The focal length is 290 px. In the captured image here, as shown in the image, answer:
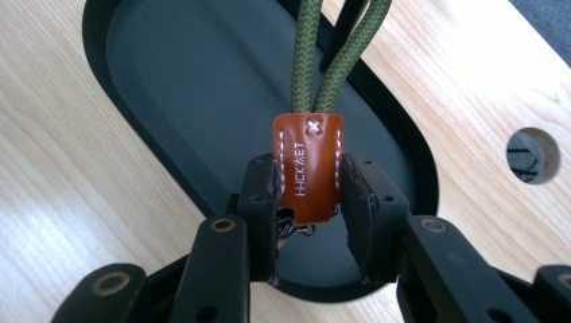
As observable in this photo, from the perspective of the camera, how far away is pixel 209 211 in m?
0.219

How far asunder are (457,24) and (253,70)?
0.182 meters

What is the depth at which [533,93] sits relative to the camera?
0.827 feet

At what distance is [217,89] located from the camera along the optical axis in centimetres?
23.0

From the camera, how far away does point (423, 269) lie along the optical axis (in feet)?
0.200

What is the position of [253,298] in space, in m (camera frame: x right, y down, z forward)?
(-0.023, 0.101, 0.215)

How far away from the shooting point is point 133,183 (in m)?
0.217

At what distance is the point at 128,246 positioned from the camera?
0.212 meters

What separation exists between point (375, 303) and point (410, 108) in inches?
6.20

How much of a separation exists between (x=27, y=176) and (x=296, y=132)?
0.225 metres

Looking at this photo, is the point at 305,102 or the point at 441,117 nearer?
the point at 305,102

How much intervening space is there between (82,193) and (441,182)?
0.276 metres

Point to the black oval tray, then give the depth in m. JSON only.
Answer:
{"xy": [195, 88], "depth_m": 0.228}

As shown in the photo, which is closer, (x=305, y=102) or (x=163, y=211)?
(x=305, y=102)

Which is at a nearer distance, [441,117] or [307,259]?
[307,259]

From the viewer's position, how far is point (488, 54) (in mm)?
252

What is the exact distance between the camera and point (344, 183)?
0.097m

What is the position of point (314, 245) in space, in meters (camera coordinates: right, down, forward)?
(0.022, 0.064, 0.221)
